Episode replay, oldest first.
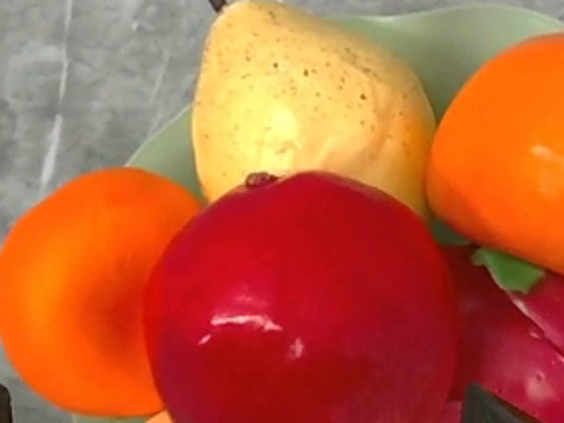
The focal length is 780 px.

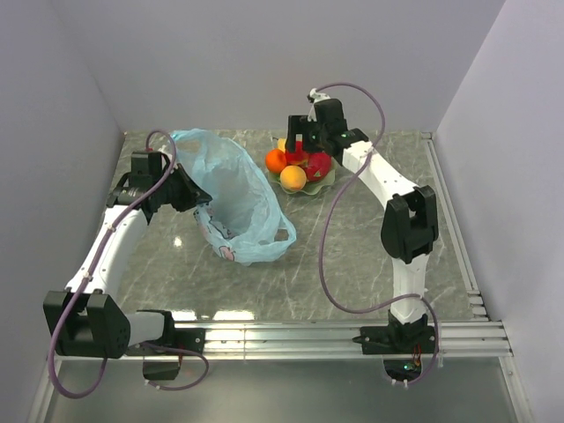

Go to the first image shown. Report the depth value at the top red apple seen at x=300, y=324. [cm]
16.1 cm
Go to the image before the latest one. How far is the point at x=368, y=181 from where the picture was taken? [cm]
21.7 cm
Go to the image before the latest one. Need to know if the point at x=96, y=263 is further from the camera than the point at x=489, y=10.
no
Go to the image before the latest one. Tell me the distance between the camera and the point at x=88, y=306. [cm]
21.0 cm
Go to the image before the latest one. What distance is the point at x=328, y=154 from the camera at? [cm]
21.4 cm
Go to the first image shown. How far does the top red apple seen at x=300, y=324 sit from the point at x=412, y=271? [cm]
2.8 cm
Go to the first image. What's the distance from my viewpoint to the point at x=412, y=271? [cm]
17.1 cm
